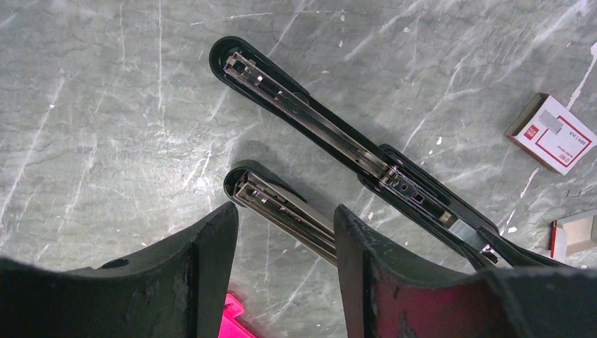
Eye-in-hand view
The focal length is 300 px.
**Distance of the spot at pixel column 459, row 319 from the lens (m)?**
0.041 meters.

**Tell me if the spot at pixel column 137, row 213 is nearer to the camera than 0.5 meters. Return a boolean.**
True

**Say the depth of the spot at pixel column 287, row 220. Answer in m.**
0.224 meters.

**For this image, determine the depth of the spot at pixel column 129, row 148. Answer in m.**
0.215 meters.

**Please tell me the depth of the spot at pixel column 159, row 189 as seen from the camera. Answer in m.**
0.229 meters.

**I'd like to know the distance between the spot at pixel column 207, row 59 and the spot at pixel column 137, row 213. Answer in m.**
0.129 meters.

